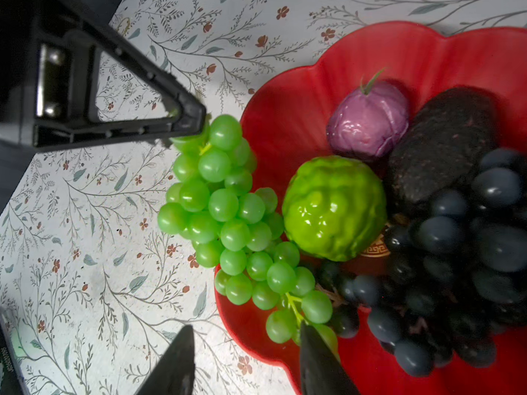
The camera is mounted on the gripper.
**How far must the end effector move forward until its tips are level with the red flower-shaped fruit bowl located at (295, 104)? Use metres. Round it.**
0.17 metres

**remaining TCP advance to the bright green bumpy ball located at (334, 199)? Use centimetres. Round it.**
7 centimetres

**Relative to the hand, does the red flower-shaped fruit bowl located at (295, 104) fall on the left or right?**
right

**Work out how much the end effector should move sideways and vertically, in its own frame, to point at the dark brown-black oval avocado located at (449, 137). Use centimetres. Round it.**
12 centimetres to the right / 5 centimetres up

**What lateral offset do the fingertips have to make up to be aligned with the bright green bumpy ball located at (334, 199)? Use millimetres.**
53 millimetres to the right

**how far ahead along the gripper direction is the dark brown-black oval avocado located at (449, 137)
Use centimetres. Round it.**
8 centimetres

